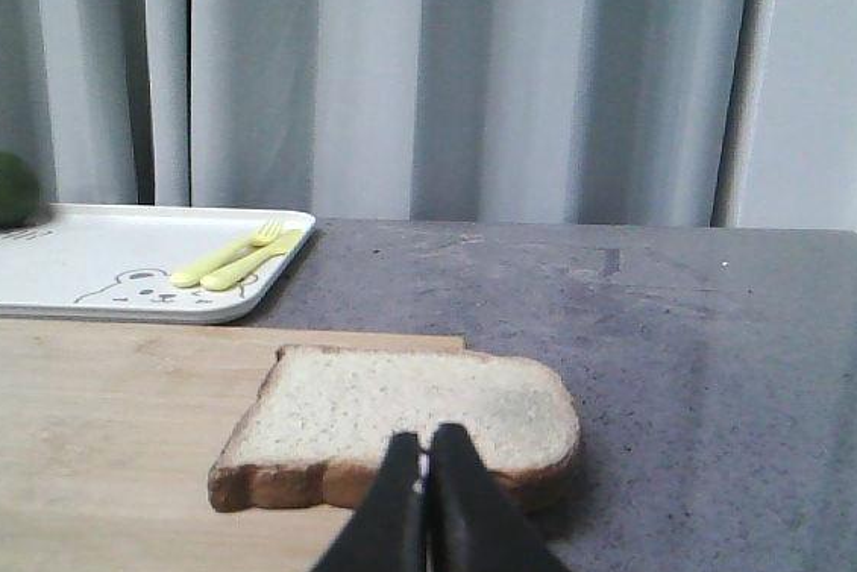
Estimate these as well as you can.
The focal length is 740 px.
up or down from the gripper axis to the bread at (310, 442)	Down.
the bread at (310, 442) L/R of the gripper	Left.
